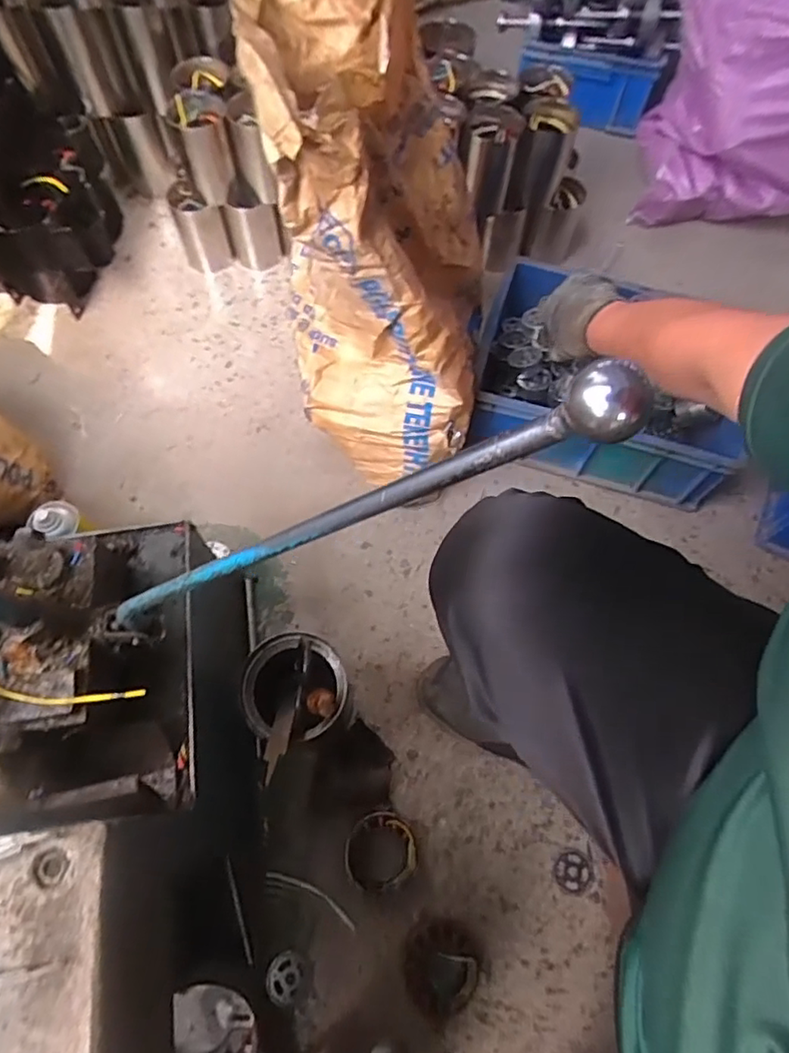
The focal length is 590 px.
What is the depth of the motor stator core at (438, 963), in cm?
67.4
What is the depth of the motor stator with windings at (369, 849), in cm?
71.0
